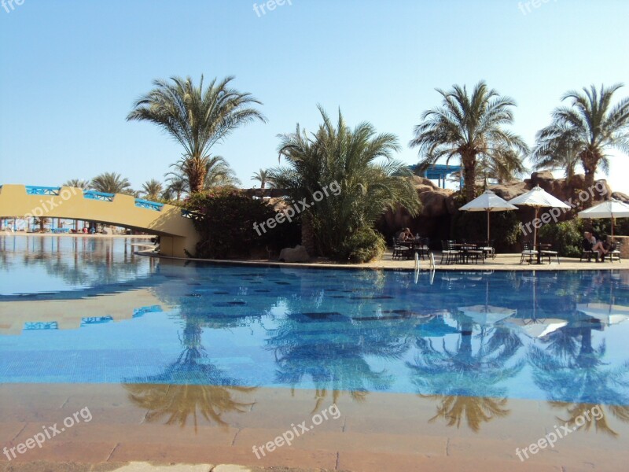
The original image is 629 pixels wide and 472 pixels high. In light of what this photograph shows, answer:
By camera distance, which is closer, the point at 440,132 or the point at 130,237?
the point at 440,132

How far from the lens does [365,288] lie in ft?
47.7

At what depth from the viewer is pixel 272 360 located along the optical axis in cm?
704

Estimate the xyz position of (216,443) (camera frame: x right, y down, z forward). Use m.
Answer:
(-0.75, 1.59, 4.16)

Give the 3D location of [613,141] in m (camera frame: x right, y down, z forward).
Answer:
(14.30, -4.49, 25.89)

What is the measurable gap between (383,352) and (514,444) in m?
3.37

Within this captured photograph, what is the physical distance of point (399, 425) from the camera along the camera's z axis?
4691 mm

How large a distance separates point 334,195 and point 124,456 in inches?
702

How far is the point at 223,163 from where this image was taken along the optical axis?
36156 millimetres

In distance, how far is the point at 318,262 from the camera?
69.7 ft

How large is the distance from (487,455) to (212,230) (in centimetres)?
2062

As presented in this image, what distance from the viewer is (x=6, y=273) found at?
18094 millimetres

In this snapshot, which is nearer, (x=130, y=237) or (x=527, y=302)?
(x=527, y=302)

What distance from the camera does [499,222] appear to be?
82.1 feet

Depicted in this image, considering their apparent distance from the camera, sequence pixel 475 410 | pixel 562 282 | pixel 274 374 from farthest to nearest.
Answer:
pixel 562 282, pixel 274 374, pixel 475 410

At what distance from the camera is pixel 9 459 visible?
3732 millimetres

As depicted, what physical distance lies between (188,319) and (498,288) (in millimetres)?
8814

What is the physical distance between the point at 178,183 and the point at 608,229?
2993 centimetres

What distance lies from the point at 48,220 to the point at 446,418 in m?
84.5

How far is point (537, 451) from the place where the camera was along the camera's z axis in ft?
13.6

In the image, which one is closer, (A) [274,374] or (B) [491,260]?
(A) [274,374]

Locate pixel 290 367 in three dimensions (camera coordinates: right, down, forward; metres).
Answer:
(-0.30, 1.64, 6.73)

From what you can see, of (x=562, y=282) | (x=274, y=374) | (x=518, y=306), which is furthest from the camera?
(x=562, y=282)
